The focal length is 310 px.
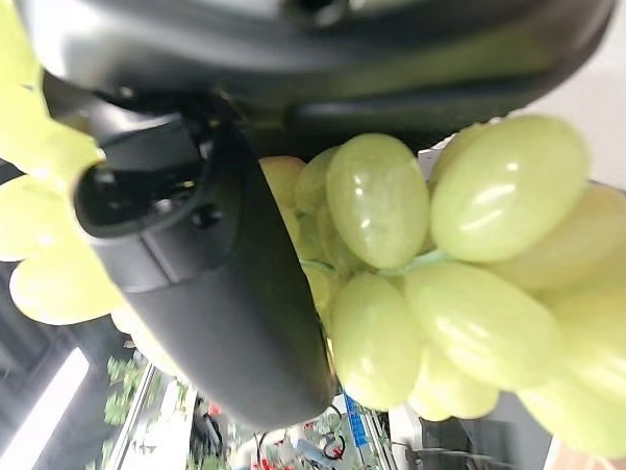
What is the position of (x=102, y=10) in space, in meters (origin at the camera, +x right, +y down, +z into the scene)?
(-0.026, -0.028, 0.040)

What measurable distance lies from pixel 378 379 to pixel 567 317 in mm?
46

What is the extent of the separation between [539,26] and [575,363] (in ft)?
0.218

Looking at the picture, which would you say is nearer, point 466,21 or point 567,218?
point 466,21

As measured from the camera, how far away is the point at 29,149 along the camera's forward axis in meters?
0.081

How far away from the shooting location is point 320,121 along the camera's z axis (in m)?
0.063

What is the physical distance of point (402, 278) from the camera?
0.274ft

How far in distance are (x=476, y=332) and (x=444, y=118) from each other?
0.047m

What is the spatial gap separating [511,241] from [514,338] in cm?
2.2

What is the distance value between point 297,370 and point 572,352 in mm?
62

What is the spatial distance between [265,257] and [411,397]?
63 mm

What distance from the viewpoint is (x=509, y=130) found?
0.213 feet

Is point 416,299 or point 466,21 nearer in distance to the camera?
point 466,21

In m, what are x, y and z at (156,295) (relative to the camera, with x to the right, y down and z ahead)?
(-0.030, 0.011, 0.058)

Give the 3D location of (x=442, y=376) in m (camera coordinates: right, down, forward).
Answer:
(0.035, 0.038, 0.084)

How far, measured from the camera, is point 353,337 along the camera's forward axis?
79mm

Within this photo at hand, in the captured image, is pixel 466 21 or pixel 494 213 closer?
pixel 466 21

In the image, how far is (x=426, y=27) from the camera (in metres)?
0.044

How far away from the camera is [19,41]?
0.067 m

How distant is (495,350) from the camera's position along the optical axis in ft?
0.231

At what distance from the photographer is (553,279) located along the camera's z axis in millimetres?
77
